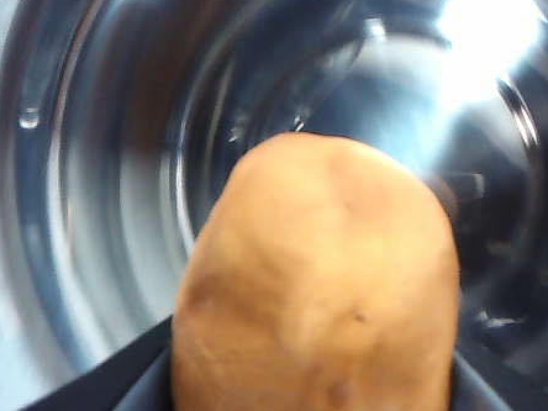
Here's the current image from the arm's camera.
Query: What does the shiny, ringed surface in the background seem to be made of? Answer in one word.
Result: Metal
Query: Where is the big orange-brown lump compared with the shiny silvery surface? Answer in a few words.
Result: In front of it
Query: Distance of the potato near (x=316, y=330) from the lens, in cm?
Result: 8.3 cm
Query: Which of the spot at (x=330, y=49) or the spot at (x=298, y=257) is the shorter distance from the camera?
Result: the spot at (x=298, y=257)
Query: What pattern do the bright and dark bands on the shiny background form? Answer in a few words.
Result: Curved, concentric rings
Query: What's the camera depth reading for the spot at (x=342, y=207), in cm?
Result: 9.1 cm
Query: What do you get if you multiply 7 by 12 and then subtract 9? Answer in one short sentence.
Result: You get 75.
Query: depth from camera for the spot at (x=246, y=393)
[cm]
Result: 8.6 cm
